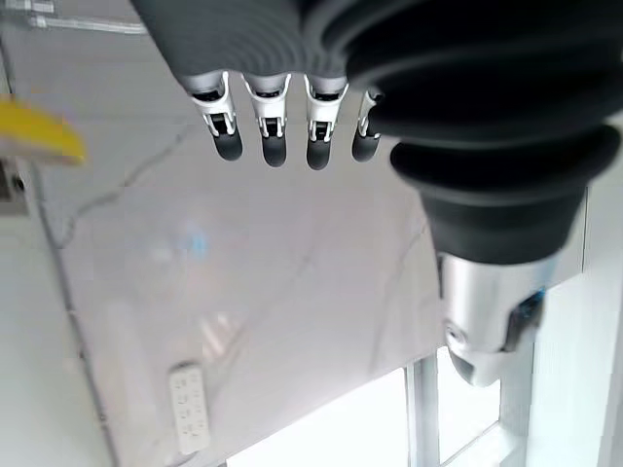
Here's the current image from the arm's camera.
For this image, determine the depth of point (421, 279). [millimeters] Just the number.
1087
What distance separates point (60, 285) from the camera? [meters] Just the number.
0.569
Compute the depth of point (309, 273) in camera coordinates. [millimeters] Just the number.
855
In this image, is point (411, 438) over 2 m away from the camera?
nope
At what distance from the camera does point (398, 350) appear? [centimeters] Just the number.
104.9
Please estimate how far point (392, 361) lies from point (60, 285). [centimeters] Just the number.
92.4
